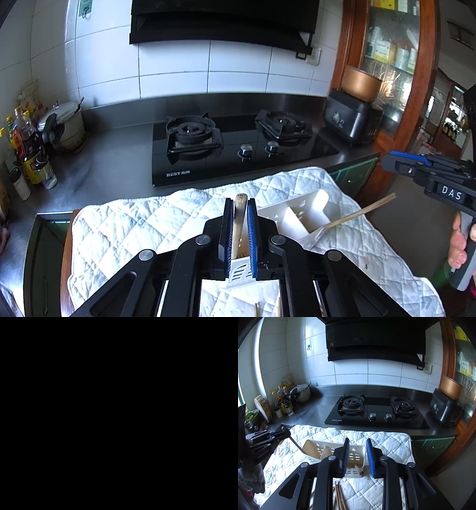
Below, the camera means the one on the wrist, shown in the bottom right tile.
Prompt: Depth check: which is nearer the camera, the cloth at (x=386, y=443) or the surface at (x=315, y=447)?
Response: The surface at (x=315, y=447) is in front.

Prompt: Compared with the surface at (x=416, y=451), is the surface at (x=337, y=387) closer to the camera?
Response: No

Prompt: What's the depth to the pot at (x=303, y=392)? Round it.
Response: 31 in.

